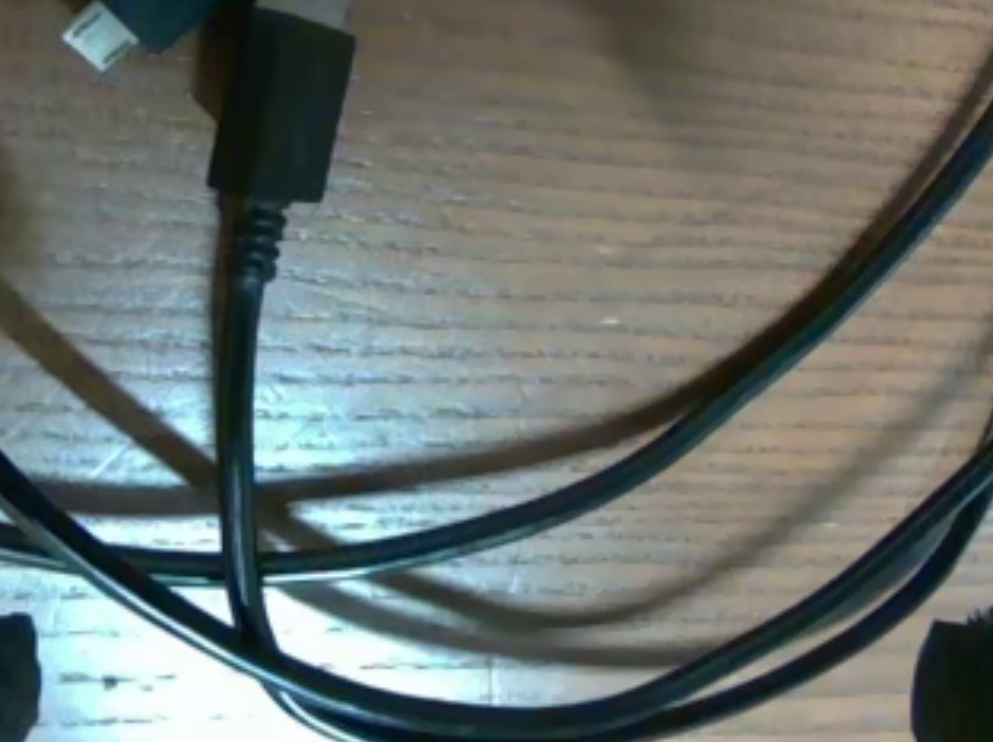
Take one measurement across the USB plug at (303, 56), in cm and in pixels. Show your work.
True span ≈ 1.3 cm
Edge pixels: (242, 42), (350, 67)
Span in the image = √((350 − 242)² + (67 − 42)²) = 111 px
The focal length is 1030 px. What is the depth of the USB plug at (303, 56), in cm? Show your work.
Distance = focal length × true span ÷ span in the image = 1030 × 1.3 ÷ 111 = 12.1 cm
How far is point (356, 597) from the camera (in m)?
0.152
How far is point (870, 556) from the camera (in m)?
0.177
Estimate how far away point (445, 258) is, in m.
0.140
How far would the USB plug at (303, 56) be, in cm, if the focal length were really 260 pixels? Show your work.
Distance = focal length × true span ÷ span in the image = 260 × 1.3 ÷ 111 = 3.0 cm
